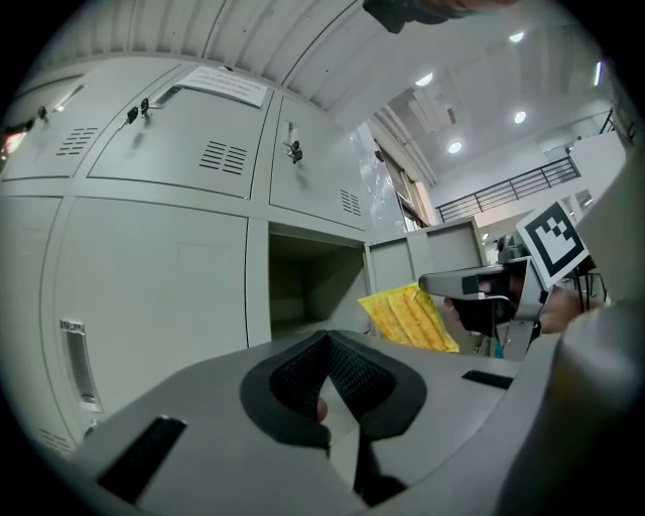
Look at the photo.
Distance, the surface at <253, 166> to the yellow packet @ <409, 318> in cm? 33.6 cm
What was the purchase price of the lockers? The photo cannot show that.
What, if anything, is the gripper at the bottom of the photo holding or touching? Apparently the edge of a light grey panel.
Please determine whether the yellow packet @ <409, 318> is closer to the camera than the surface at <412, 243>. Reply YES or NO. YES
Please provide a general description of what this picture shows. A wide-angle view from a gripper shows light grey metal lockers, one of them open, with a yellow packet and a second gripper-like device bearing a black-and-white square marker to the right, inside a brightly lit building.
